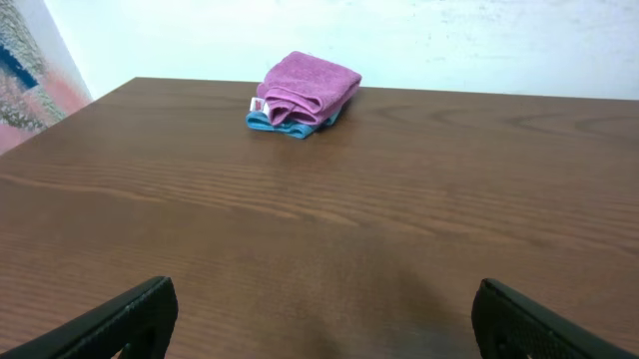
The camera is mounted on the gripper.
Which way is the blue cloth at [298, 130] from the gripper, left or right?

left

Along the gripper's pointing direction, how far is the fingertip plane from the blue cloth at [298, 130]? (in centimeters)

37.5

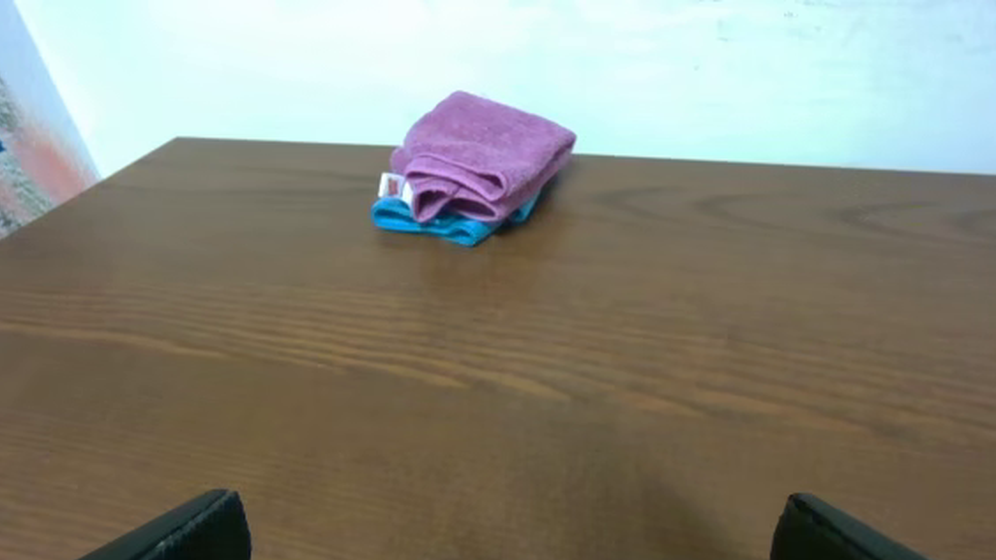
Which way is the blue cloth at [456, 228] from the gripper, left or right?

left

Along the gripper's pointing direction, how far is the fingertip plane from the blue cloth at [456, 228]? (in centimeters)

37.6

